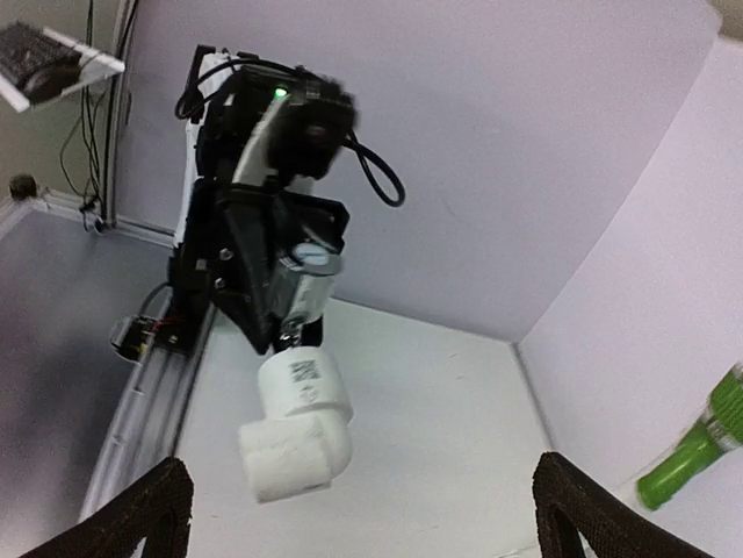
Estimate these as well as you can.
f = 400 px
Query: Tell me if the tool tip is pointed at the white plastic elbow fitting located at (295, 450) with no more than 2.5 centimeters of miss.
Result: No.
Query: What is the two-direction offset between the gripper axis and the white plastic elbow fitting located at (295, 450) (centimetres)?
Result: Left: 2.7 centimeters, then down: 2.8 centimeters.
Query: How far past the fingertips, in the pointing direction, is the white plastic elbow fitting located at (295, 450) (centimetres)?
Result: 3.3 centimeters.
